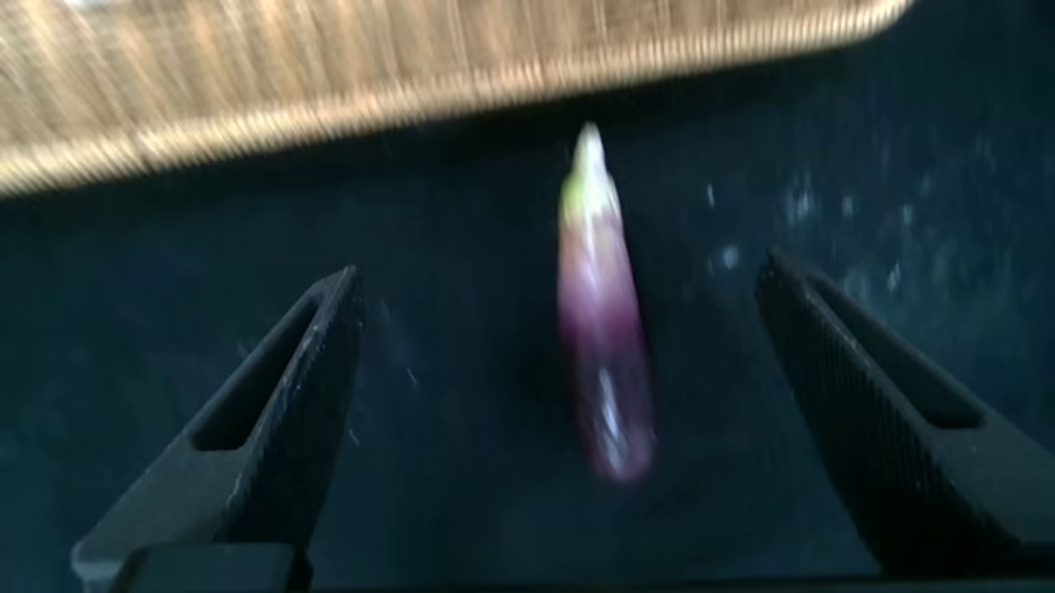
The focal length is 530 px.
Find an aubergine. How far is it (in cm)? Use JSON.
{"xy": [602, 331], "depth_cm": 24.4}
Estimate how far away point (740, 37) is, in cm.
18.0
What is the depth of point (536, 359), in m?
0.282
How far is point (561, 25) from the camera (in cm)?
22.7
